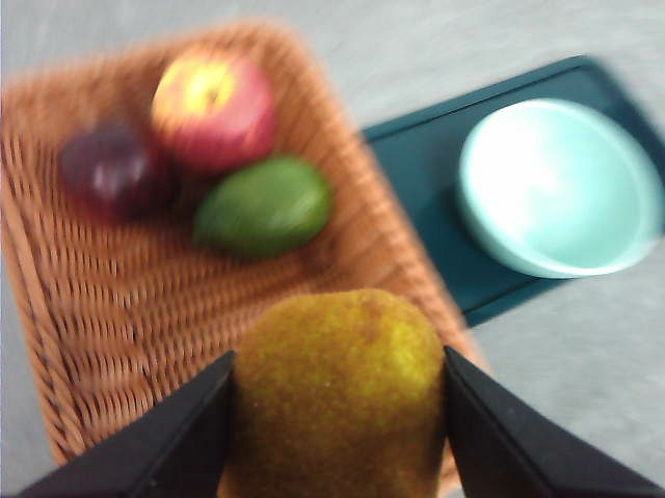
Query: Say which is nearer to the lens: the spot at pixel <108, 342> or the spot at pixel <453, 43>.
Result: the spot at pixel <108, 342>
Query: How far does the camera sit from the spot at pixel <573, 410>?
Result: around 30.1 cm
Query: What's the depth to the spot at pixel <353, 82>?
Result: around 37.2 cm
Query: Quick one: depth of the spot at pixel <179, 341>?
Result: around 27.6 cm
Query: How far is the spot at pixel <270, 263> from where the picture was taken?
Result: around 30.1 cm
